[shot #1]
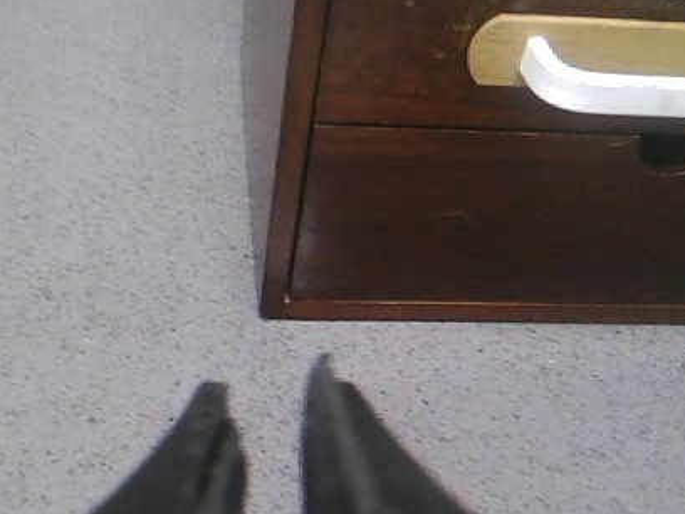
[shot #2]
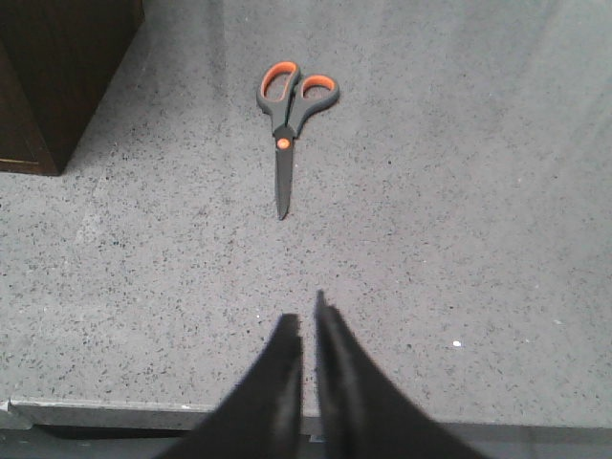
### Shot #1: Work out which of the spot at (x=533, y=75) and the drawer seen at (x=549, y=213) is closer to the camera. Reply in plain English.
The closer one is the spot at (x=533, y=75).

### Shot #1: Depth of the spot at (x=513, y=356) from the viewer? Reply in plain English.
It's 41.3 cm away.

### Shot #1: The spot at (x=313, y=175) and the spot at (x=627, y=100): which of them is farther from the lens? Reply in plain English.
The spot at (x=313, y=175), it's more distant.

